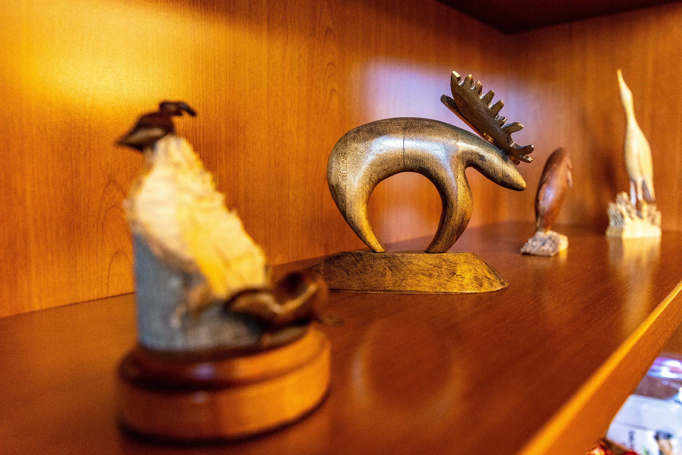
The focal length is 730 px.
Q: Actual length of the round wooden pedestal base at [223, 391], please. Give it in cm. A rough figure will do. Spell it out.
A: Eight centimetres.
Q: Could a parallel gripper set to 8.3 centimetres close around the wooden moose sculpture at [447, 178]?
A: No.
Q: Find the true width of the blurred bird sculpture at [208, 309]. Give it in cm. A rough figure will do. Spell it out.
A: Eight centimetres.
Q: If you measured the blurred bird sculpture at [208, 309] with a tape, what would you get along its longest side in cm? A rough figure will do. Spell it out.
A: Fourteen centimetres.
